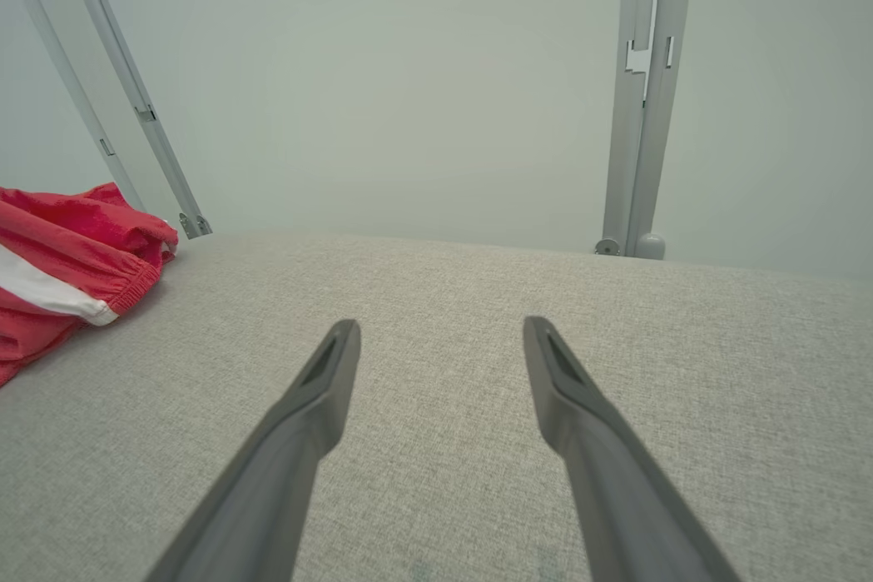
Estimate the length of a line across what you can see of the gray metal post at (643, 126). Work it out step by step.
Physical size ≈ 7.2 cm
Edges: (611, 124), (669, 129)
Size in the image = √((669 − 611)² + (129 − 124)²) = 58 px
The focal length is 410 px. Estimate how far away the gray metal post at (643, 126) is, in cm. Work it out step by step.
Depth = focal length × physical size ÷ size in the image = 410 × 7.2 ÷ 58 = 50.9 cm
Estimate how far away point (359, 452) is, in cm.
20.6
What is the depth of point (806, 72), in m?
0.437
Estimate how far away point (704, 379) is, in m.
0.212
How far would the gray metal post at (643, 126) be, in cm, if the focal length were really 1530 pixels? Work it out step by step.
Depth = focal length × physical size ÷ size in the image = 1530 × 7.2 ÷ 58 = 189.9 cm
